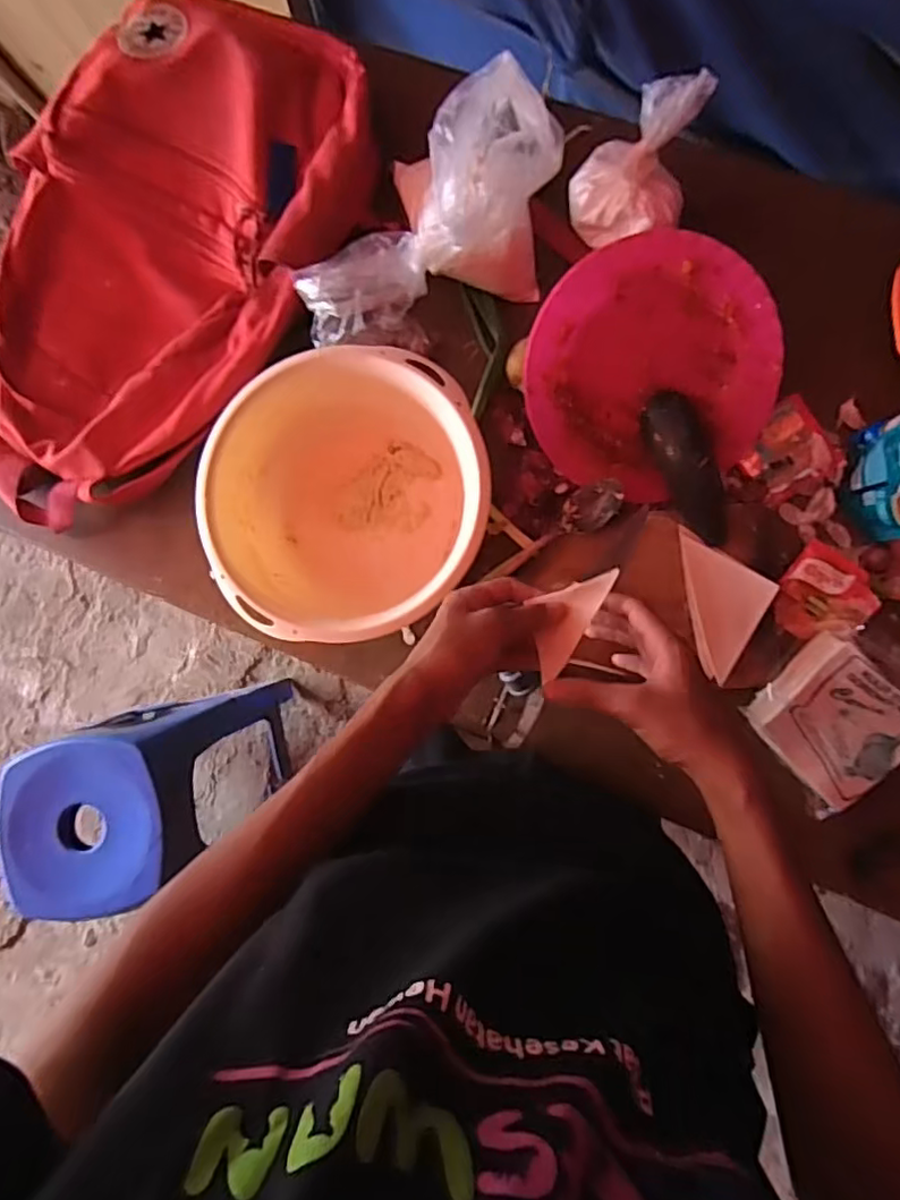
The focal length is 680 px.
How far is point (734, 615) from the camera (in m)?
0.600
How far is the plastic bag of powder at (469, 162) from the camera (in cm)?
59.6
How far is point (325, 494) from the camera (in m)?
0.570
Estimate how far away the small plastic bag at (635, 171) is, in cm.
56.5
